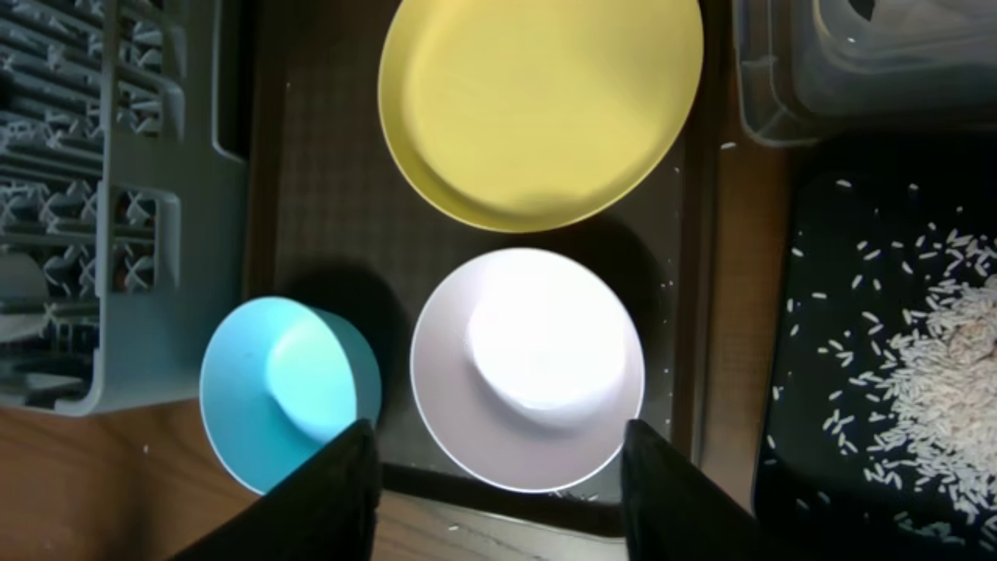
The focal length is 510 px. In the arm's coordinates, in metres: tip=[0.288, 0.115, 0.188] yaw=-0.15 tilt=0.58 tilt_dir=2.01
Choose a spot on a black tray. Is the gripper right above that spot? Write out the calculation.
Black tray: at (874, 211)
Going straight down, the gripper lands at: (615, 360)
Gap right in the image ≈ 0.121 m
Gap up in the image ≈ 0.075 m
Image right, in the arm's axes = (cos(yaw), sin(yaw)) = (cos(-0.15), sin(-0.15)) = (0.989, -0.149)
Image up, in the arm's axes = (-sin(yaw), cos(yaw)) = (0.149, 0.989)
Move = gap right * image right + gap up * image up = 0.121 * (0.989, -0.149) + 0.075 * (0.149, 0.989) = (0.131, 0.056) m
Target = tip + move = (0.288, 0.115) + (0.131, 0.056) = (0.419, 0.171) m
Length of the move = sqrt(0.131^2 + 0.056^2) = 0.142 m
Lined up (within 0.02 m)? 0.142 >= 0.02, so no
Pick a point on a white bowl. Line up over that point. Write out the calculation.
White bowl: at (524, 419)
Going straight down, the gripper lands at: (615, 360)
Gap right in the image ≈ -0.053 m
Gap up in the image ≈ -0.037 m
Image right, in the arm's axes = (cos(yaw), sin(yaw)) = (cos(-0.15), sin(-0.15)) = (0.989, -0.149)
Image up, in the arm's axes = (-sin(yaw), cos(yaw)) = (0.149, 0.989)
Move = gap right * image right + gap up * image up = -0.053 * (0.989, -0.149) + (-0.037) * (0.149, 0.989) = (-0.058, -0.029) m
Target = tip + move = (0.288, 0.115) + (-0.058, -0.029) = (0.230, 0.086) m
Length of the move = sqrt((-0.058)^2 + (-0.029)^2) = 0.065 m
Lined up to begin with (within 0.02 m)? 0.065 >= 0.02, so no
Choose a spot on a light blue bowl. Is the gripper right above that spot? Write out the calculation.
Light blue bowl: at (288, 368)
Going straight down, the gripper lands at: (615, 360)
Gap right in the image ≈ -0.223 m
Gap up in the image ≈ -0.016 m
Image right, in the arm's axes = (cos(yaw), sin(yaw)) = (cos(-0.15), sin(-0.15)) = (0.989, -0.149)
Image up, in the arm's axes = (-sin(yaw), cos(yaw)) = (0.149, 0.989)
Move = gap right * image right + gap up * image up = -0.223 * (0.989, -0.149) + (-0.016) * (0.149, 0.989) = (-0.223, 0.017) m
Target = tip + move = (0.288, 0.115) + (-0.223, 0.017) = (0.065, 0.132) m
Length of the move = sqrt((-0.223)^2 + 0.017^2) = 0.224 m
Lined up (within 0.02 m)? 0.224 >= 0.02, so no
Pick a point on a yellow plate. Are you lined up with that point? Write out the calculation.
Yellow plate: at (538, 88)
Going straight down, the gripper lands at: (615, 360)
Gap right in the image ≈ -0.043 m
Gap up in the image ≈ 0.155 m
Image right, in the arm's axes = (cos(yaw), sin(yaw)) = (cos(-0.15), sin(-0.15)) = (0.989, -0.149)
Image up, in the arm's axes = (-sin(yaw), cos(yaw)) = (0.149, 0.989)
Move = gap right * image right + gap up * image up = -0.043 * (0.989, -0.149) + 0.155 * (0.149, 0.989) = (-0.019, 0.160) m
Target = tip + move = (0.288, 0.115) + (-0.019, 0.160) = (0.269, 0.275) m
Length of the move = sqrt((-0.019)^2 + 0.160^2) = 0.161 m
Lined up (within 0.02 m)? 0.161 >= 0.02, so no
